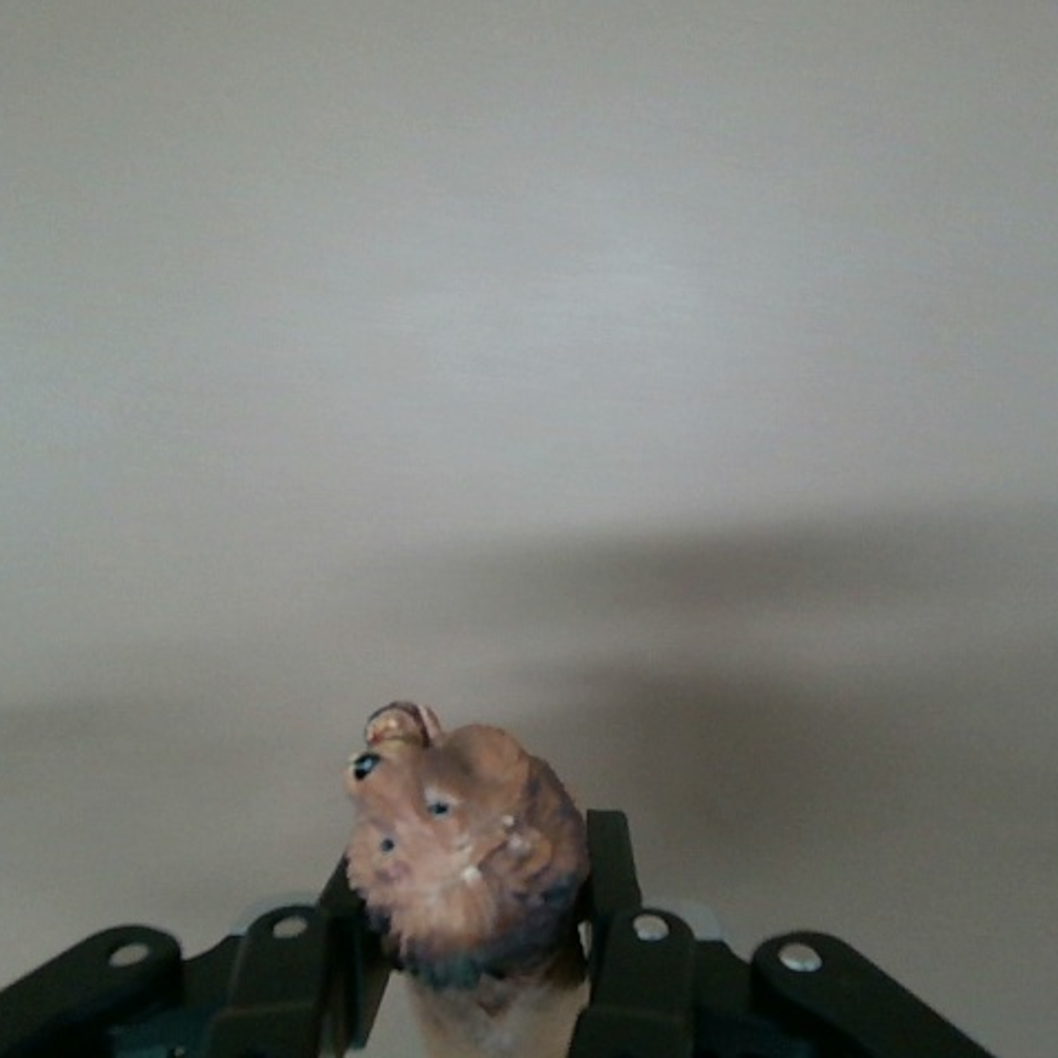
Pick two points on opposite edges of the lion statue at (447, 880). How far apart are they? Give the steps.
True size ≈ 3.5 cm
Edges: (347, 880), (585, 880)
Size in pixels = 585 − 347 = 238 px
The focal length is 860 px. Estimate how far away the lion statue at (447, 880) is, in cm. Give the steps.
Depth = focal length × true size ÷ size in pixels = 860 × 3.5 ÷ 238 = 12.6 cm
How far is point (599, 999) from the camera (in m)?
0.097
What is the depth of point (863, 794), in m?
0.297
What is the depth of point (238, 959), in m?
0.111
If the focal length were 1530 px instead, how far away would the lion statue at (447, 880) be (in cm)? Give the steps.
Depth = focal length × true size ÷ size in pixels = 1530 × 3.5 ÷ 238 = 22.5 cm
